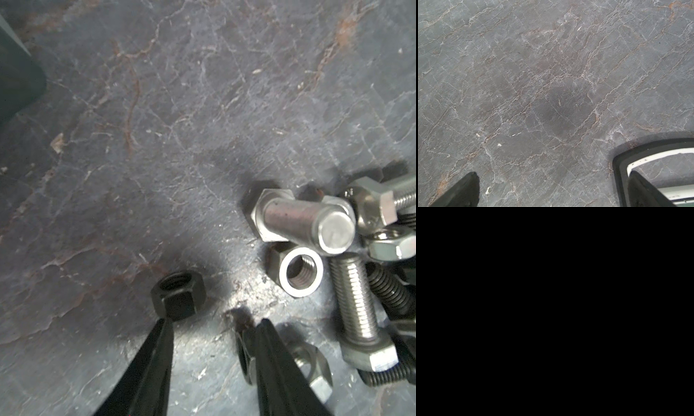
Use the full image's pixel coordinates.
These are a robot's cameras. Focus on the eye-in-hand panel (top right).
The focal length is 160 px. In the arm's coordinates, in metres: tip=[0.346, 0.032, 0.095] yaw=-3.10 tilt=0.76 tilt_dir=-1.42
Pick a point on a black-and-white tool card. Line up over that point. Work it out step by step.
Black-and-white tool card: pixel (683, 154)
Going straight down, the gripper lands at: (559, 164)
Error right in the picture ≈ 0.134 m
Error up in the picture ≈ 0.010 m
Picture right, in the arm's axes = (cos(yaw), sin(yaw)) = (cos(-3.10), sin(-3.10)) = (-0.999, -0.042)
Picture up, in the arm's axes = (-sin(yaw), cos(yaw)) = (0.042, -0.999)
Move = error right × picture right + error up × picture up = 0.134 × (-0.999, -0.042) + 0.010 × (0.042, -0.999) = (-0.133, -0.016) m
Target = tip + move = (0.346, 0.032) + (-0.133, -0.016) = (0.213, 0.016) m
Distance to move = √((-0.133)² + (-0.016)²) = 0.134 m
Lined up before moving (within 0.02 m)? 0.134 ≥ 0.02, so no
